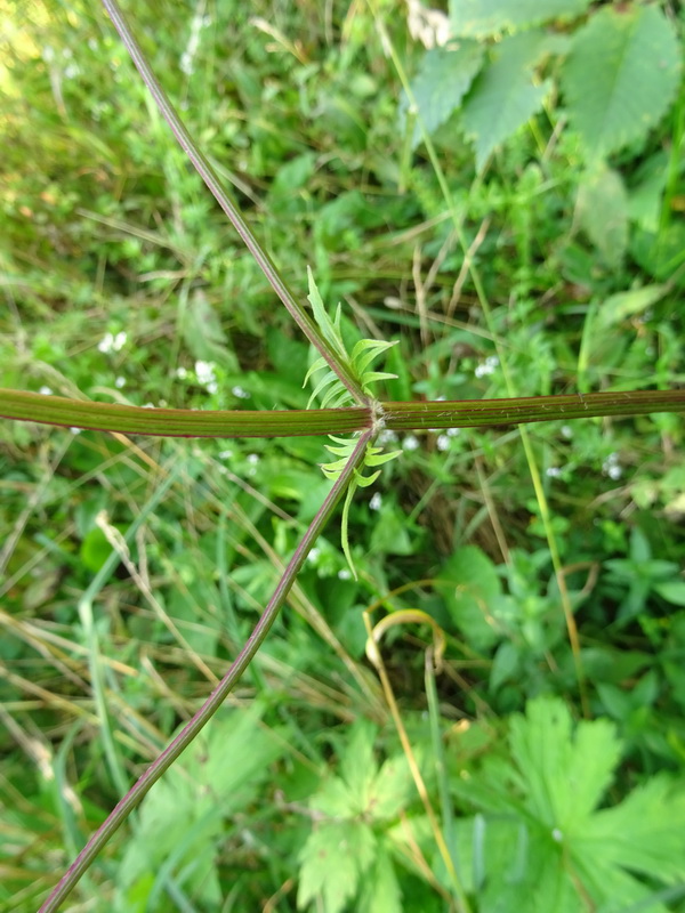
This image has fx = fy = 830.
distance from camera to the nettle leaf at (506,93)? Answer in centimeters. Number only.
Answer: 31
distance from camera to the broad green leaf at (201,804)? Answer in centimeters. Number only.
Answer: 32
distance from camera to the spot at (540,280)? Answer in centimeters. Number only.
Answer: 34
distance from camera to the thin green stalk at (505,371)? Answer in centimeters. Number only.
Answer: 29
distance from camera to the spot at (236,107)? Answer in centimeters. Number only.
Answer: 41
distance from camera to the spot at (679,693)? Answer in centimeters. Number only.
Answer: 29
